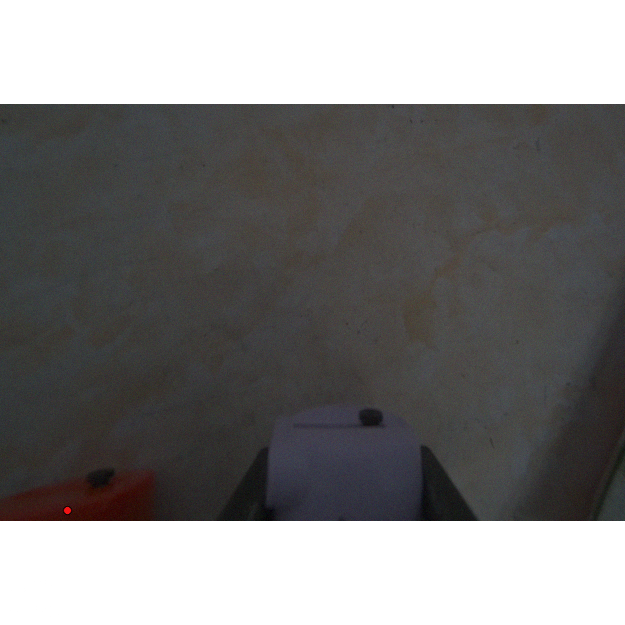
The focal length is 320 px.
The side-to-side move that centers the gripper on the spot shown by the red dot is 6cm left.
